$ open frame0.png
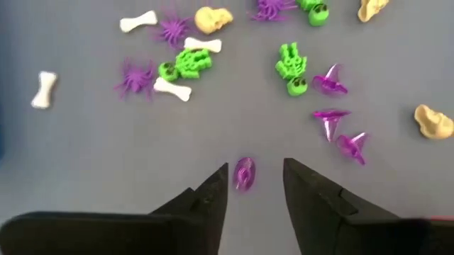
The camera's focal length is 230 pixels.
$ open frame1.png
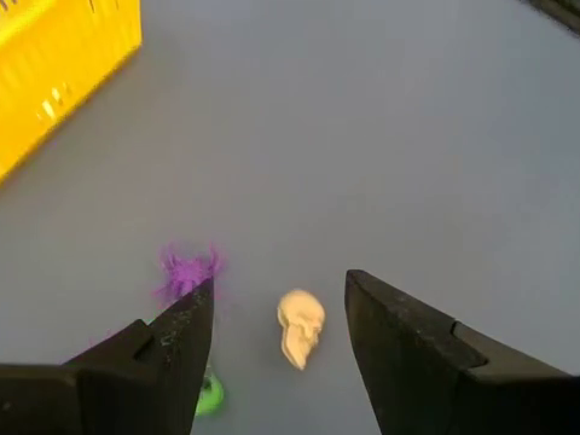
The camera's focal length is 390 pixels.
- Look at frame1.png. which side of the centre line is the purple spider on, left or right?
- Left
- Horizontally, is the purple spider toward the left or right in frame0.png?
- Left
